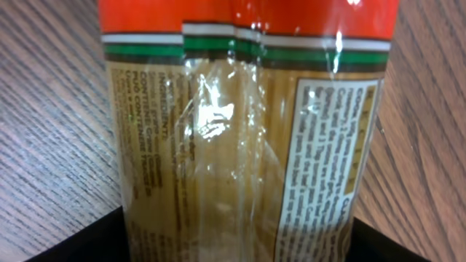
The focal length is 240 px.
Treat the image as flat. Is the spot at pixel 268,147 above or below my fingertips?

In the image, the spot at pixel 268,147 is above the fingertips.

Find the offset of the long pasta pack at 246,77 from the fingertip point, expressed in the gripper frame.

That's 0.2 inches to the right, 2.3 inches up and 0.6 inches back.

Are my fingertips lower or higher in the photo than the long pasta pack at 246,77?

In the photo, the fingertips appear lower than the long pasta pack at 246,77.

